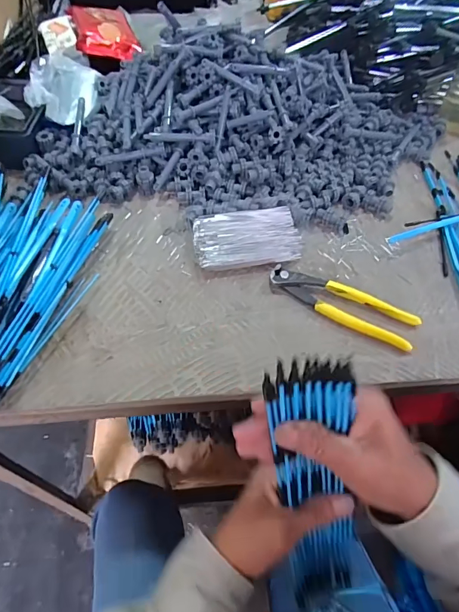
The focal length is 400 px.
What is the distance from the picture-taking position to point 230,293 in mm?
465

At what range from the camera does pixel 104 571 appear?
1.631ft

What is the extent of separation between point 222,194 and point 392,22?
41.1 cm

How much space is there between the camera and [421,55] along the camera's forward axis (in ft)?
2.126

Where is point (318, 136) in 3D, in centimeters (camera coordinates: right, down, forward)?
(12.9, -24.6, 58.8)

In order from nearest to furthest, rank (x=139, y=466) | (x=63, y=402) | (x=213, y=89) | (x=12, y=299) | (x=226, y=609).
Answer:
(x=226, y=609) < (x=63, y=402) < (x=12, y=299) < (x=213, y=89) < (x=139, y=466)

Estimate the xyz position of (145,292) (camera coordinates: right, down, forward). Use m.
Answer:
(-0.097, -0.015, 0.468)

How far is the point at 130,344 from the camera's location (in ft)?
1.393

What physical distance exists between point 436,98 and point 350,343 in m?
0.495

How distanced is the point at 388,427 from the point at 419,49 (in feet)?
2.150

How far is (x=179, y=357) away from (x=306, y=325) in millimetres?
140

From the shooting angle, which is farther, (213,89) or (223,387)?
(213,89)

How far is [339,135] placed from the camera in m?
0.586

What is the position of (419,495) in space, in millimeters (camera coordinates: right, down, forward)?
(121, 121, 257)

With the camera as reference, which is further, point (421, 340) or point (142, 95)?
point (142, 95)

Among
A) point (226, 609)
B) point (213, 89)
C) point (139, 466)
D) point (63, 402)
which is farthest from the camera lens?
point (139, 466)

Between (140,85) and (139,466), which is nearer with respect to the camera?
(140,85)

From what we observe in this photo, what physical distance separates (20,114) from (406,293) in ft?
1.829

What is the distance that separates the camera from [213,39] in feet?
1.845

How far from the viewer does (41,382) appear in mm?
397

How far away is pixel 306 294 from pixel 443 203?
25.0 centimetres

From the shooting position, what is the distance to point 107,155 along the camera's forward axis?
21.94 inches

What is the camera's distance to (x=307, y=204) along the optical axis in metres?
0.530
